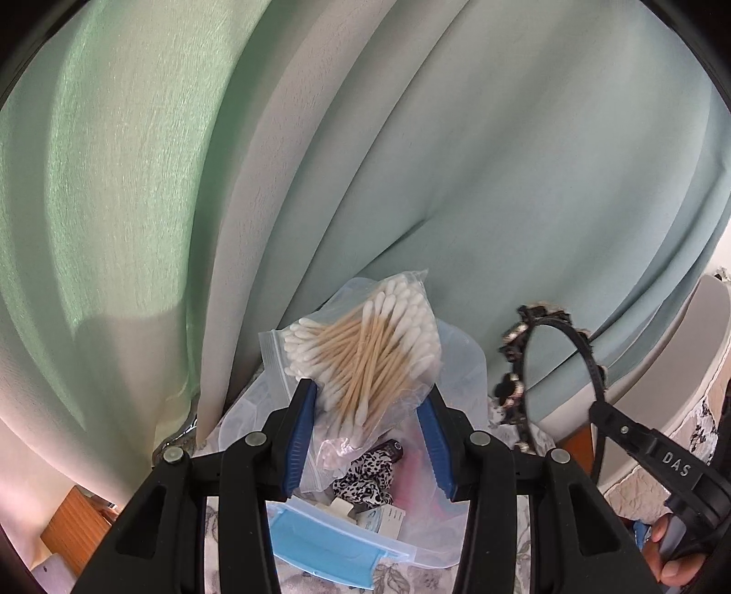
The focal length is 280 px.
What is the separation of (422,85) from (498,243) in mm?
222

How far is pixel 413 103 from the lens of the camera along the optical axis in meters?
0.25

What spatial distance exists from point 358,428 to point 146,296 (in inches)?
10.38

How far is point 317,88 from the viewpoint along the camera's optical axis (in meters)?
0.16

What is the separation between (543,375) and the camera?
0.43 metres

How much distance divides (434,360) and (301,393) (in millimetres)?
54

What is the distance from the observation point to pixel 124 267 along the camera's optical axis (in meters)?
0.19

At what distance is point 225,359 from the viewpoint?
28.7 centimetres

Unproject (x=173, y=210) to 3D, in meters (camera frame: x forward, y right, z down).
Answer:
(0.193, -0.168, -0.091)

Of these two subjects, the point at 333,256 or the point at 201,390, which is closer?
the point at 201,390

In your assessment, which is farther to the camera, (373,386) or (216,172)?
(216,172)

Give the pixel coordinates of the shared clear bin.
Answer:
(462, 366)

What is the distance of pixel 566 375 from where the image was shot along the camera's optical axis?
1.371 ft

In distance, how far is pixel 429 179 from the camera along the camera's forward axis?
1.072 ft

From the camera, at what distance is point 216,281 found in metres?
0.22

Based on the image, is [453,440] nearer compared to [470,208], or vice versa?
[453,440]

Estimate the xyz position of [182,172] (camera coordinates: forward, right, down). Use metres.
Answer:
(0.176, -0.153, -0.119)

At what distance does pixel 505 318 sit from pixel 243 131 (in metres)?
0.42
